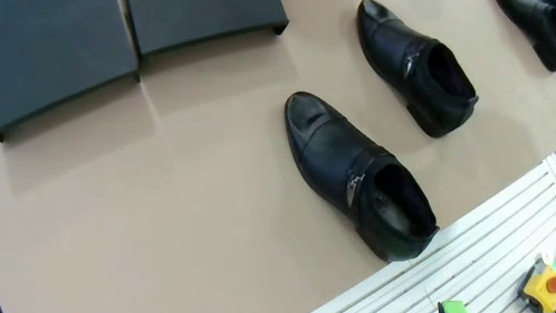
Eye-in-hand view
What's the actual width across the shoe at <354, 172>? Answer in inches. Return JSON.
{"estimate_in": 3.8}
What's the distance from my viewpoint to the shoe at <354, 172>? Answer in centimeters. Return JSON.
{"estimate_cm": 48.8}
